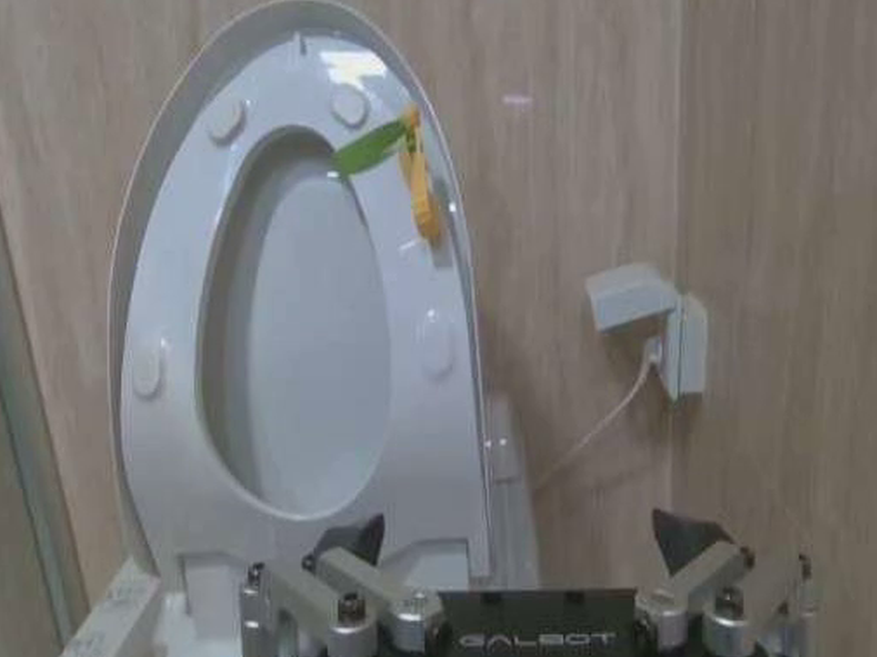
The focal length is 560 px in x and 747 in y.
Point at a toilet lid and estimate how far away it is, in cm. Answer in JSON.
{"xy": [295, 394], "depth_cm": 63.0}
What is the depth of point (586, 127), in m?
0.86
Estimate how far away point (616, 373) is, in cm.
92.8
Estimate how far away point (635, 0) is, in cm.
82.4
